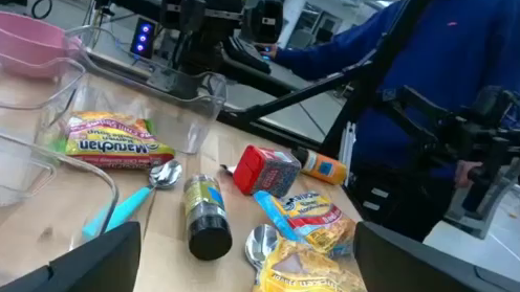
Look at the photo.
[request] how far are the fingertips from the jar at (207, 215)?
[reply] 236 mm
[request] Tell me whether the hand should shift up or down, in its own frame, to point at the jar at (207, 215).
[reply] down
